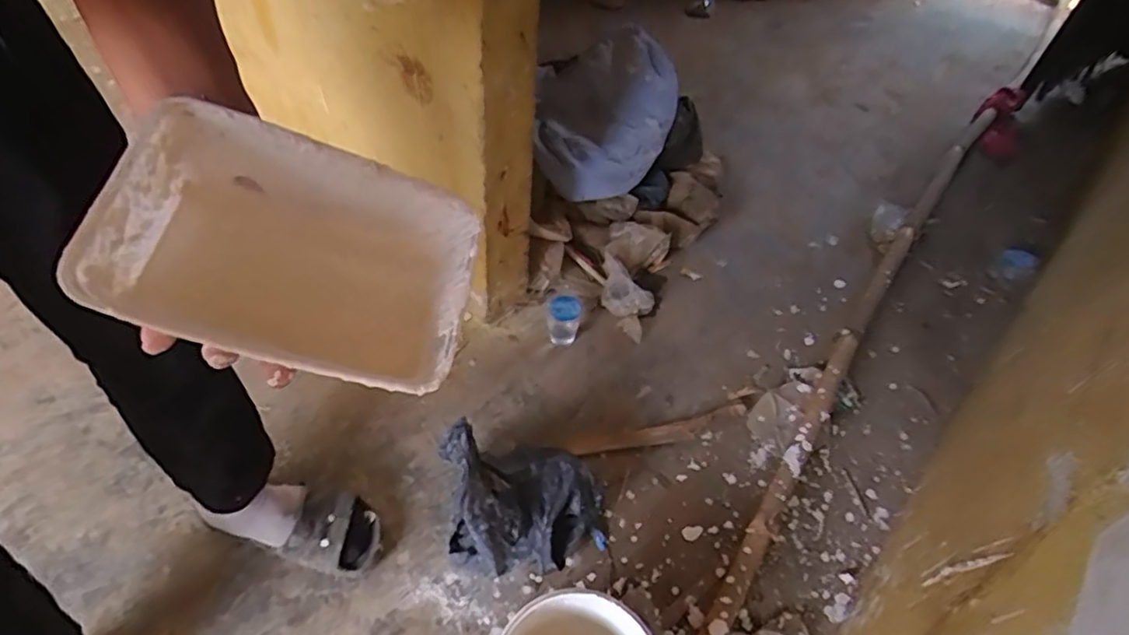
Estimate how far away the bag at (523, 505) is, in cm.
79.9
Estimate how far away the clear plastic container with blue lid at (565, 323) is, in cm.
109.5
